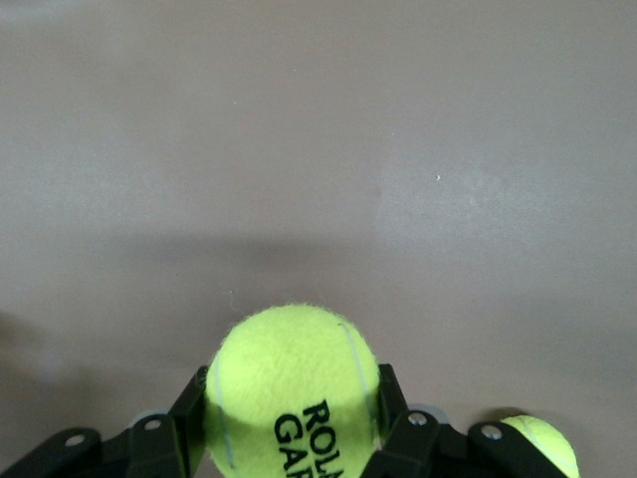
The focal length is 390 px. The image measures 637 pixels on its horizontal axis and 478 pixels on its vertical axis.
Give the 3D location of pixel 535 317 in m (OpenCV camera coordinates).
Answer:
(0.193, 0.069, 0.342)

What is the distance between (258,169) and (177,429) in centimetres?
28.1

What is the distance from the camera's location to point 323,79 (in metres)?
0.357

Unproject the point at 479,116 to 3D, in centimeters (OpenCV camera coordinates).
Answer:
(14.1, -11.1, 34.2)

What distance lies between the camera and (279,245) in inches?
14.50

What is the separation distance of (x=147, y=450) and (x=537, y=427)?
32.7 centimetres

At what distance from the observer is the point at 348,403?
11.8cm

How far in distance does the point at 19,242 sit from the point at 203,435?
0.391 metres

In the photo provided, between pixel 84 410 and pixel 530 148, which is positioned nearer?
pixel 530 148

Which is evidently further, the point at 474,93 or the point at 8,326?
the point at 8,326

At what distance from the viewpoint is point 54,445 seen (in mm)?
101

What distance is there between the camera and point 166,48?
374 millimetres

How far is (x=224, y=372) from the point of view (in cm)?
12.4

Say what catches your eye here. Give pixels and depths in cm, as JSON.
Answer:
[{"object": "ball", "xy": [291, 393], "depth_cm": 11.5}]

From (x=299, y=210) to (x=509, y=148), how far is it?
19.7 centimetres

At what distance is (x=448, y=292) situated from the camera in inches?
13.82

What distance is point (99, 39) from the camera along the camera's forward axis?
1.254 ft

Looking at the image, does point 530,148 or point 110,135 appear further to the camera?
point 110,135
